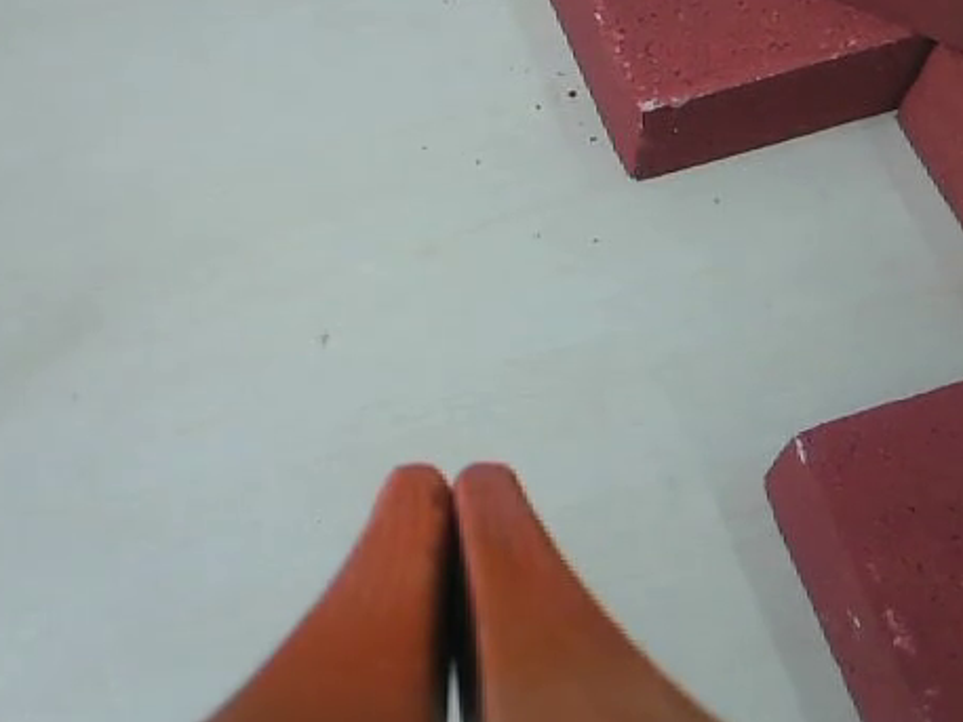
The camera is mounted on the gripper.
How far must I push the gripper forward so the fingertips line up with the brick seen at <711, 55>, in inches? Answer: 11.0 in
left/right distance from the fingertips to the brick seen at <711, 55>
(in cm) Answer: 9.6 cm to the right
